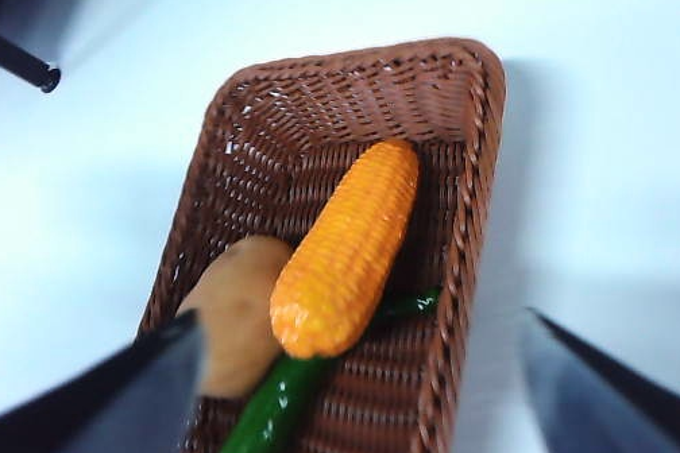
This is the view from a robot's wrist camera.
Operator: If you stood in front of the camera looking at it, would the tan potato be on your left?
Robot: No.
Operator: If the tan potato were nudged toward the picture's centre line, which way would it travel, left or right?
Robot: Right.
